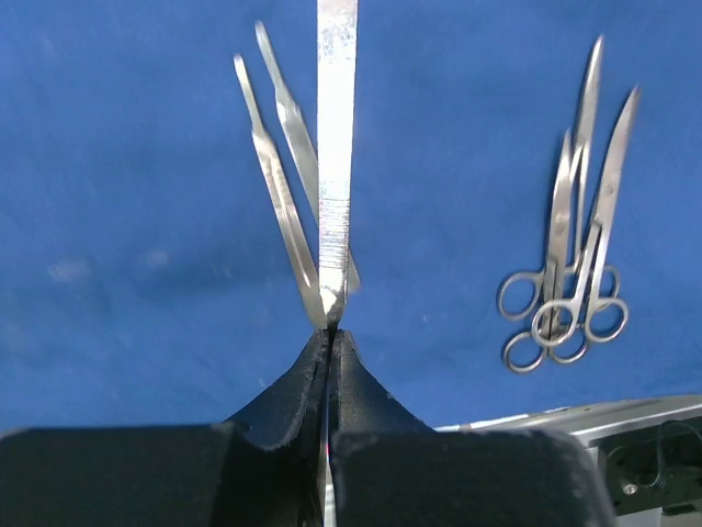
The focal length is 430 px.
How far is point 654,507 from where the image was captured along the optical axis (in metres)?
0.305

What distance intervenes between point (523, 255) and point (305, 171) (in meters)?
0.120

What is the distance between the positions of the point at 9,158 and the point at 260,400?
175mm

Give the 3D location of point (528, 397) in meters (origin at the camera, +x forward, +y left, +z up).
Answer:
(0.259, -0.104, -0.080)

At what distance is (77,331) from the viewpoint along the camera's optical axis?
214 mm

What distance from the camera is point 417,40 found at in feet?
0.584

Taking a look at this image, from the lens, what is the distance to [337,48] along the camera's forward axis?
0.115 metres

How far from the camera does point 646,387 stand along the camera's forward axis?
0.860 feet

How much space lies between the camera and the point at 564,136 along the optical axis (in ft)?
0.662

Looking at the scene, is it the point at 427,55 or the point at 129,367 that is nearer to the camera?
the point at 427,55

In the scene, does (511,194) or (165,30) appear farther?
(511,194)

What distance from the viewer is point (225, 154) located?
0.189 meters

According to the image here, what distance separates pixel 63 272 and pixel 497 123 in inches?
8.52

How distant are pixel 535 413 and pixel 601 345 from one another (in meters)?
0.058

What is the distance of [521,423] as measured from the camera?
27.0 cm

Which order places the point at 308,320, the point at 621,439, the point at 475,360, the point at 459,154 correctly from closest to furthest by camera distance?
1. the point at 459,154
2. the point at 308,320
3. the point at 475,360
4. the point at 621,439

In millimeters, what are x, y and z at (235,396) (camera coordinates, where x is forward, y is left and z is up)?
(240, 69, -73)
